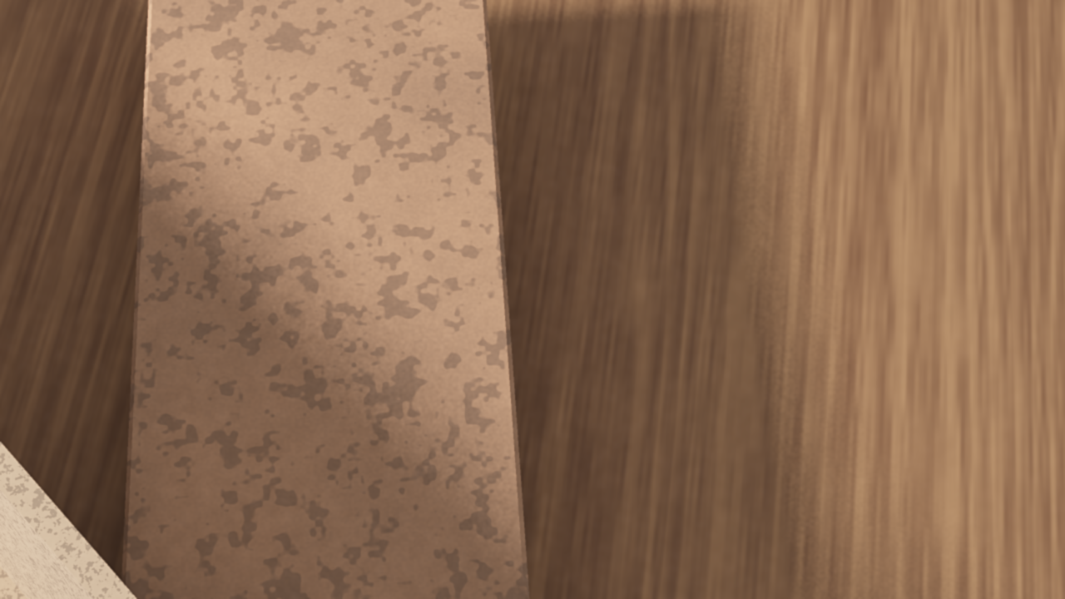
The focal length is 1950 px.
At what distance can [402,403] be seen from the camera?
0.339 metres

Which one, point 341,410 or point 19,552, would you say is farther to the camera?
point 341,410

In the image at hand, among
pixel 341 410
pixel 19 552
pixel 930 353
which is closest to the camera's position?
pixel 19 552

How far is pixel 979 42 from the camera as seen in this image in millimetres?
422

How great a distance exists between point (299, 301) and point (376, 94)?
0.158 feet

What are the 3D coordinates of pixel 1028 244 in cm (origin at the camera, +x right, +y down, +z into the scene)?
(10.0, -1.1, 39.4)

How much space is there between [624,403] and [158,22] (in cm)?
11.8

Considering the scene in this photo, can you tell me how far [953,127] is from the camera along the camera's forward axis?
1.344ft

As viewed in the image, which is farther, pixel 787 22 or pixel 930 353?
pixel 787 22

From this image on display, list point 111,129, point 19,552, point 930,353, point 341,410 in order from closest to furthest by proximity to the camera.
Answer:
point 19,552 < point 341,410 < point 930,353 < point 111,129

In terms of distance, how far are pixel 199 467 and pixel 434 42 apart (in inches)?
3.94

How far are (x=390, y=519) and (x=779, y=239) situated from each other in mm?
111

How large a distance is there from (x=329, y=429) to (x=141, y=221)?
5.6 centimetres

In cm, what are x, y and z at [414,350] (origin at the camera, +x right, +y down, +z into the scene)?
(-2.1, 0.9, 34.4)

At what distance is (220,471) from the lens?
331 millimetres

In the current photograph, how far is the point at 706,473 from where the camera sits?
366 mm

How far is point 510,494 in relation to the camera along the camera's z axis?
330 mm

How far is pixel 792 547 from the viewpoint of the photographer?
0.358m

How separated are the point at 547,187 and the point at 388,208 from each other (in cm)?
5.0

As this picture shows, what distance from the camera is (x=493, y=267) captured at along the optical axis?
35.4 centimetres

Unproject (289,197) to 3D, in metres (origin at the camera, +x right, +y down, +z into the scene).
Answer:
(-0.045, -0.019, 0.361)

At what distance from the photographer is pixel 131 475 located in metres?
0.331

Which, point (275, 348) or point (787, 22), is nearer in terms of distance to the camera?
point (275, 348)
